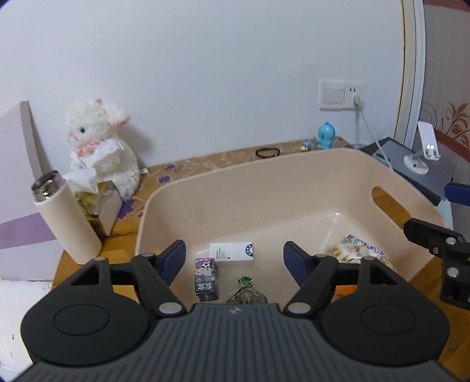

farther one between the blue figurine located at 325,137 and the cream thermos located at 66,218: The blue figurine.
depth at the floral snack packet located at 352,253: 230 mm.
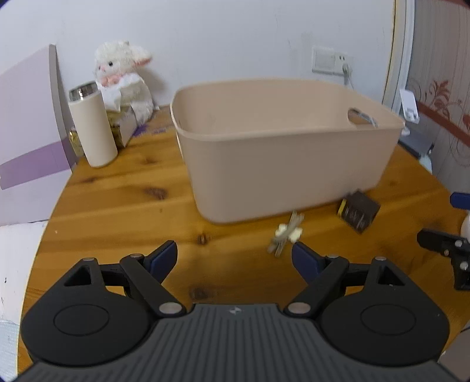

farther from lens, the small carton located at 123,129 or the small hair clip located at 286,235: The small carton.
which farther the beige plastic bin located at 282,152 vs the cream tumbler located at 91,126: The cream tumbler.
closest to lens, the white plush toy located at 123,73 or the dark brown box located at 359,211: The dark brown box.
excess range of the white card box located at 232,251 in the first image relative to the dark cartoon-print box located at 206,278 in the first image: 42 mm.
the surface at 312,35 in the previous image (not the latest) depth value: 440 mm.
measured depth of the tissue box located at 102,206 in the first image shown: 343 mm.
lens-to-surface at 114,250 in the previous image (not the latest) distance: 320 mm.
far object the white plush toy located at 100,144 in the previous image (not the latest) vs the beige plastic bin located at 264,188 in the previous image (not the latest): The white plush toy.
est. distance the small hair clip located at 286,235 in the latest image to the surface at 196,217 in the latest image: 109 mm.
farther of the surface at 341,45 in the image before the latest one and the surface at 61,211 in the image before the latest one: The surface at 341,45 in the image before the latest one.
